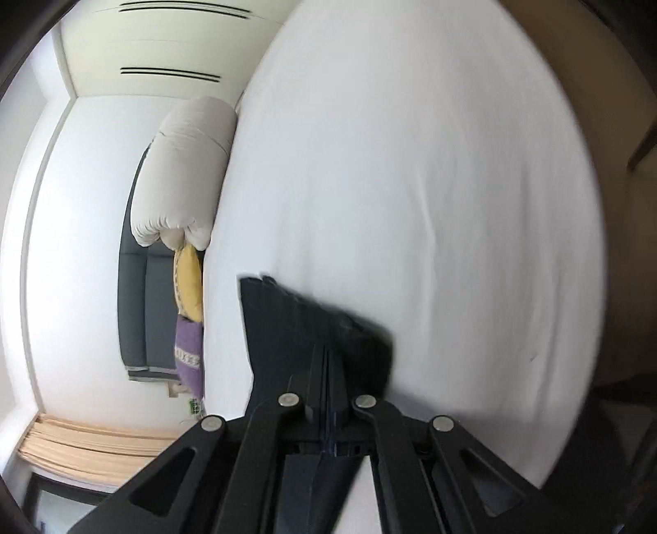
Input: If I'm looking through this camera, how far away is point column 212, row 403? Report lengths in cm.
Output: 83.9
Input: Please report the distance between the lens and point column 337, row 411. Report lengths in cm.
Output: 7.8
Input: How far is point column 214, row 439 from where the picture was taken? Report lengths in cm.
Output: 6.1
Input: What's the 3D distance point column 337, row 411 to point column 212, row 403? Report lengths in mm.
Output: 998
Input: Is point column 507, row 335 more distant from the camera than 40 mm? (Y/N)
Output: Y
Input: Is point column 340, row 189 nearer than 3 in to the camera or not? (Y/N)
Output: N
